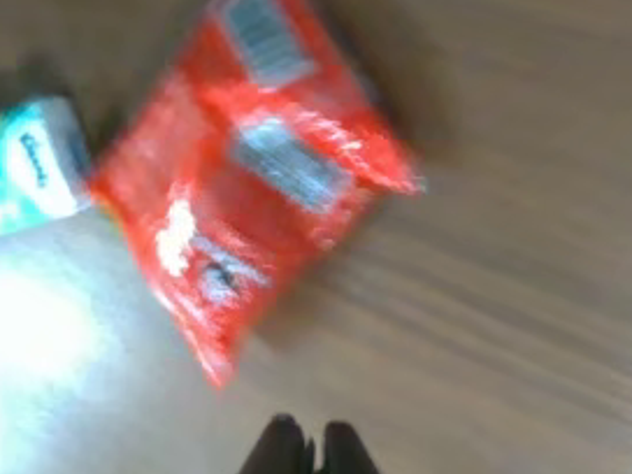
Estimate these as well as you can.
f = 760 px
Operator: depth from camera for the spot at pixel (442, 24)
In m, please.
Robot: 0.284 m
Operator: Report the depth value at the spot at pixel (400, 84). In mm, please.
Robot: 297 mm
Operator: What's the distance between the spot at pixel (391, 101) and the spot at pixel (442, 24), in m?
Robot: 0.036 m
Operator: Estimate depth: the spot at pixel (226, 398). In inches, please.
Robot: 14.7 in
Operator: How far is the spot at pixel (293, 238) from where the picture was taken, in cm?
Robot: 30.6 cm
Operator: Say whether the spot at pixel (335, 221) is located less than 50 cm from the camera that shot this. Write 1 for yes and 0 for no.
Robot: 1
